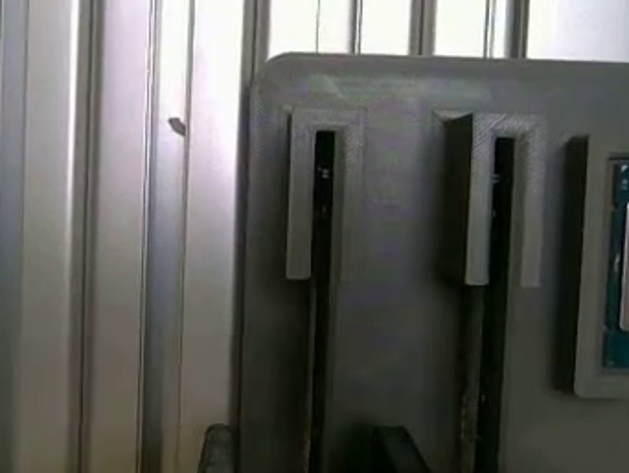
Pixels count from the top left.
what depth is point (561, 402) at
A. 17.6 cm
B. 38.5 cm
A. 17.6 cm
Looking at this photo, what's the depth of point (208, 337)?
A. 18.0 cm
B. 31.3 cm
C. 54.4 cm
A. 18.0 cm
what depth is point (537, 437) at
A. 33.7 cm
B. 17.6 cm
B. 17.6 cm
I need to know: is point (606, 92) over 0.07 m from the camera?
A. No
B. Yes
B. Yes
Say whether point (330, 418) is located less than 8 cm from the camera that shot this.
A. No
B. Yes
A. No
